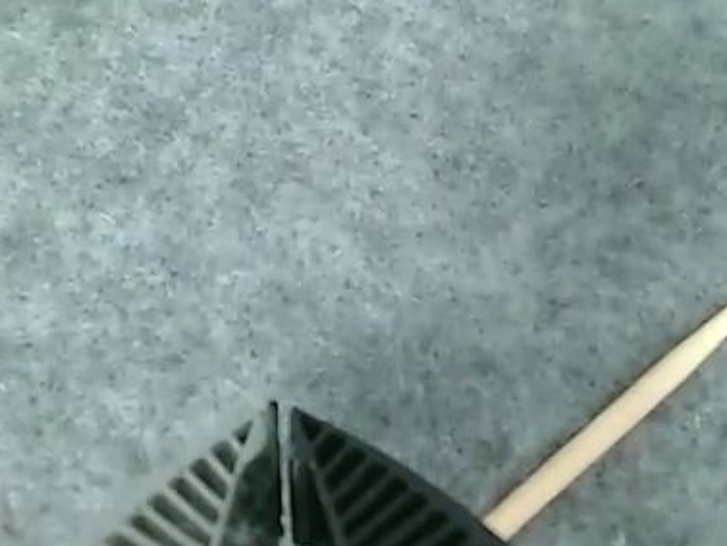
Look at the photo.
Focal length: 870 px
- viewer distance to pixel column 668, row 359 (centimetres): 16
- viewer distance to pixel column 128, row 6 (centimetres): 16
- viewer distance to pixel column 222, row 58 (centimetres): 16
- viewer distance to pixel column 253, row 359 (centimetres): 16
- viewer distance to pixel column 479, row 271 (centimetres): 16
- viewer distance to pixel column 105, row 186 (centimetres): 16
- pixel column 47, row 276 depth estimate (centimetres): 15
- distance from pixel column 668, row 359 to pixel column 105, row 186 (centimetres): 11
